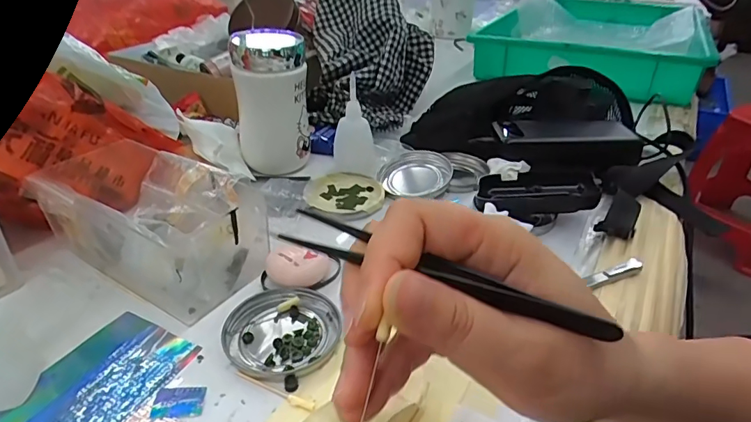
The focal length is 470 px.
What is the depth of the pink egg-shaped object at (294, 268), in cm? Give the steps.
Endpoints: (266, 258), (330, 274)
Physical size ≈ 5.1 cm
Size in the image = sqrt((330 - 266)^2 + (274 - 258)^2) = 66 px
Distance = focal length * physical size / size in the image = 470 * 5.1 / 66 = 36.3 cm
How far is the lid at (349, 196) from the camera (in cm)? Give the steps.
Endpoints: (303, 193), (384, 193)
Physical size ≈ 8.3 cm
Size in the image = 384 - 303 = 81 px
Distance = focal length * physical size / size in the image = 470 * 8.3 / 81 = 48.2 cm
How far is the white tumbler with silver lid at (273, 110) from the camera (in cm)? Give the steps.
Endpoints: (265, 27), (277, 175)
Physical size ≈ 16.0 cm
Size in the image = sqrt((277 - 265)^2 + (175 - 27)^2) = 148 px
Distance = focal length * physical size / size in the image = 470 * 16.0 / 148 = 50.8 cm
